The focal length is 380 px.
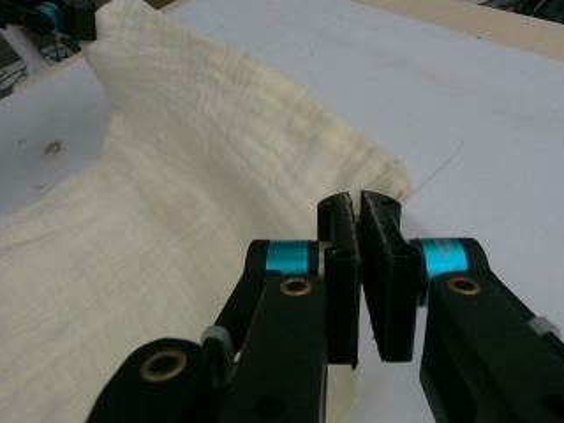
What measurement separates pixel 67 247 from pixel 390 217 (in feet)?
0.860

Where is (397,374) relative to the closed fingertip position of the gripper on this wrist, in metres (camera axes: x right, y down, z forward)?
(0.033, 0.067, 0.056)

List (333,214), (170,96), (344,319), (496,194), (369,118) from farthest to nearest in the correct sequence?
1. (369,118)
2. (170,96)
3. (496,194)
4. (333,214)
5. (344,319)

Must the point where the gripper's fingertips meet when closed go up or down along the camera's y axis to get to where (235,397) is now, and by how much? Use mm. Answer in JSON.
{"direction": "down", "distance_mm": 16}

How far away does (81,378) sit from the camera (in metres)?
0.214

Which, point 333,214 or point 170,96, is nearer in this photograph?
point 333,214

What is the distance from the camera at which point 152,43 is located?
246mm

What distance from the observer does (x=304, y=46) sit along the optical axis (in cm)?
37.7

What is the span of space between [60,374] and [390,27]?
372mm

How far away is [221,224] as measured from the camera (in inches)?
10.02

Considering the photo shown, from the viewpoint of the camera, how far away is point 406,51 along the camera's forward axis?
0.323 m

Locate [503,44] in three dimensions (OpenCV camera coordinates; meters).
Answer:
(0.178, -0.134, 0.292)

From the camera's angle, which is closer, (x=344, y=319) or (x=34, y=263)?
(x=344, y=319)

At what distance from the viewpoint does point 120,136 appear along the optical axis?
1.086 ft

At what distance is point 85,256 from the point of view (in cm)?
27.3

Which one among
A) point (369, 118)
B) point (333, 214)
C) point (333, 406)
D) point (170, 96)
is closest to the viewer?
point (333, 214)

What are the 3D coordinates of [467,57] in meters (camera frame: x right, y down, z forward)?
(0.150, -0.124, 0.295)

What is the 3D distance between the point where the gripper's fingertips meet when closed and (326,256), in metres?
0.033

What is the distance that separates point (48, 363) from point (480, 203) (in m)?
0.260

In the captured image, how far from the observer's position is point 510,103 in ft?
0.820

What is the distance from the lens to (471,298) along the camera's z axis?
6.3cm

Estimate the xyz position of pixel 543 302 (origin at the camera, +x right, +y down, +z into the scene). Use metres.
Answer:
(0.121, 0.042, 0.167)

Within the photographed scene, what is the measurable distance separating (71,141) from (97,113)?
0.141ft

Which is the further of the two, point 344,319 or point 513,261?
point 513,261

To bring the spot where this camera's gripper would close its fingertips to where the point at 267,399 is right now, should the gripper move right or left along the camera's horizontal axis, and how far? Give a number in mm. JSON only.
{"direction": "left", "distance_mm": 20}

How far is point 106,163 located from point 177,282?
0.520 feet

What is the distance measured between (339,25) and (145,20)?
0.693 feet
